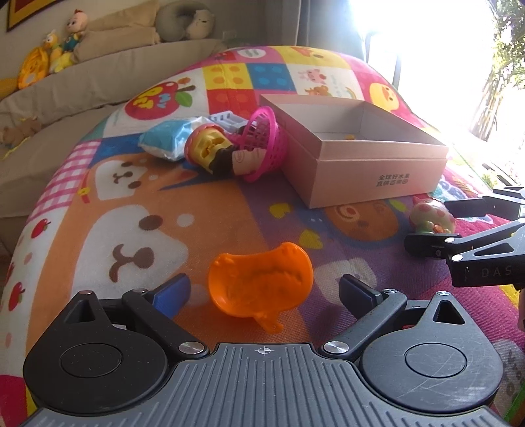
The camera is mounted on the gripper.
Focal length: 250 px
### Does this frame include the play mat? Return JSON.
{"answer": true}

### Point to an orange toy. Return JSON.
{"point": [261, 285]}

